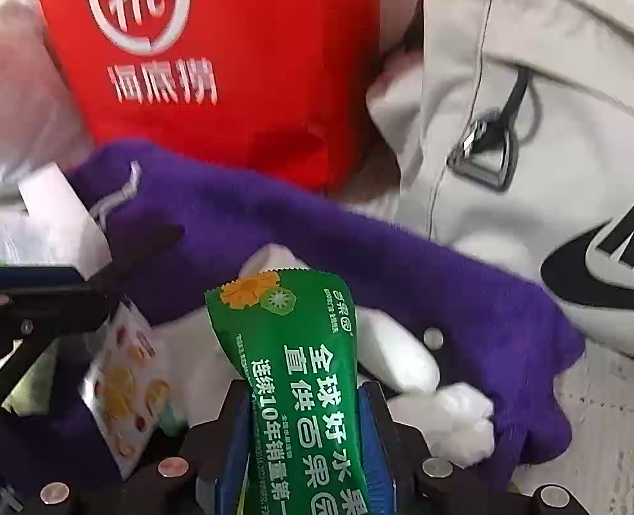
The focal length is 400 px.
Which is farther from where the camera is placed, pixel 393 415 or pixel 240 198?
pixel 240 198

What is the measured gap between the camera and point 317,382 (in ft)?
0.380

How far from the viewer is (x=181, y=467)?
0.239ft

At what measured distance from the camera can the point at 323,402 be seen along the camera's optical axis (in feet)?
0.369

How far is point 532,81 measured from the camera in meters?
0.153

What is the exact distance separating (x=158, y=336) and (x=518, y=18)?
0.740 feet

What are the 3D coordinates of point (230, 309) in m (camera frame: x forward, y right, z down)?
(0.128, -0.028, 0.017)

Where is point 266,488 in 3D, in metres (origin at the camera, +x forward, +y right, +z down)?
(0.099, -0.014, 0.066)

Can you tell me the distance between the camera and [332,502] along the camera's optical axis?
9.8cm

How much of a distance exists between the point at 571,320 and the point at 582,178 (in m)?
0.075

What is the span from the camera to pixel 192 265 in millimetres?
233

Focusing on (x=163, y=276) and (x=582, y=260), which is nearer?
(x=582, y=260)

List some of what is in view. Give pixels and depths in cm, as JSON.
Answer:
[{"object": "grey sling bag", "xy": [619, 162], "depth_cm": 13.7}]

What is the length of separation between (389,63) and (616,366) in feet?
0.771

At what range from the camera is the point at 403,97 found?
0.212m

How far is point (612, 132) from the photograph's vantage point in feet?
0.447

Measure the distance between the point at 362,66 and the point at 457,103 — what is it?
0.078 m
